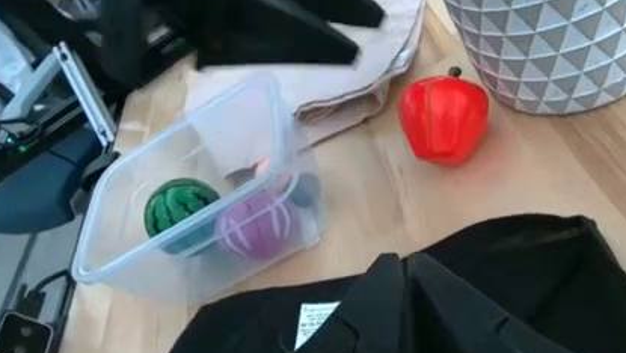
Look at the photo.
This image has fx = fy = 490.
Prompt: What is the distance between the camera and the surface at column 424, row 233? In inches, please.
Response: around 12.0 in

Prompt: Which sits in front relative to the camera, the surface at column 512, row 38 or the surface at column 551, row 326?
Response: the surface at column 551, row 326

Prompt: What's the spatial distance between the surface at column 125, row 38 and the surface at column 460, row 86? In inches, please.
Response: around 7.5 in

Prompt: distance from camera to the surface at column 460, row 86? In inches, please.
Response: around 11.7 in

